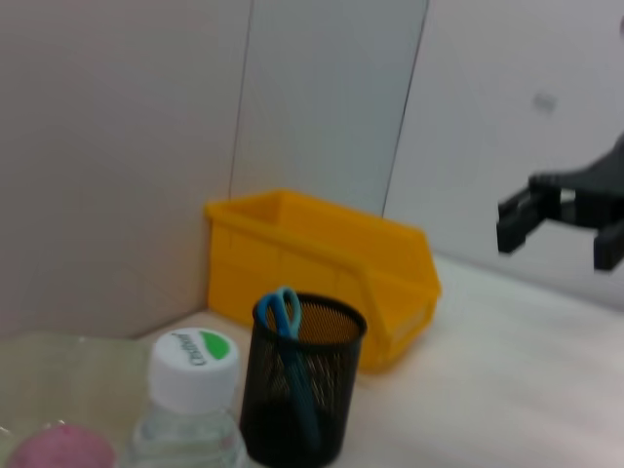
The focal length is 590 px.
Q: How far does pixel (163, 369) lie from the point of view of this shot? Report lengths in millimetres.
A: Around 207mm.
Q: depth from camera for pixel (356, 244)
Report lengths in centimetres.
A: Around 66cm.
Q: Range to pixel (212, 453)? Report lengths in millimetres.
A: Around 211mm.
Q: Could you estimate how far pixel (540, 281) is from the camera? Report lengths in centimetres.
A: Around 88cm.
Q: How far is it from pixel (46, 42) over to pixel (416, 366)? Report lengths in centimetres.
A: Around 43cm.
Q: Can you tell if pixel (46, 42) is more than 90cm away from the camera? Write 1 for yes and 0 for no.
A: 0
